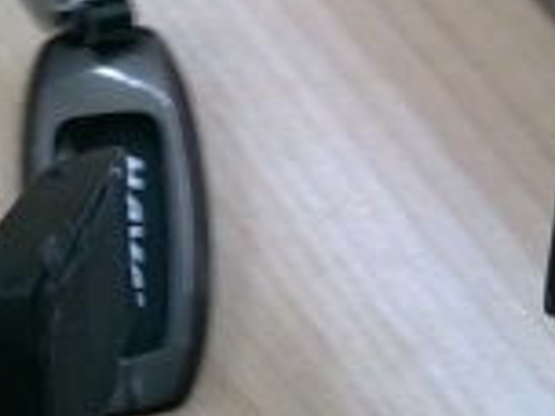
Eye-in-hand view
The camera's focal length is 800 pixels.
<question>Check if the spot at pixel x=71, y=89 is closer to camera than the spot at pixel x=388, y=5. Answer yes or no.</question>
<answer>yes</answer>
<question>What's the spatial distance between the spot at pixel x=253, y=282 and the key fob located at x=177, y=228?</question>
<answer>26 millimeters</answer>
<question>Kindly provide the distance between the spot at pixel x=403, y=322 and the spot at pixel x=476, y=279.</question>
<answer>21 millimeters</answer>
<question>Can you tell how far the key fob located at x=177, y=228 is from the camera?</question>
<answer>175 millimeters</answer>
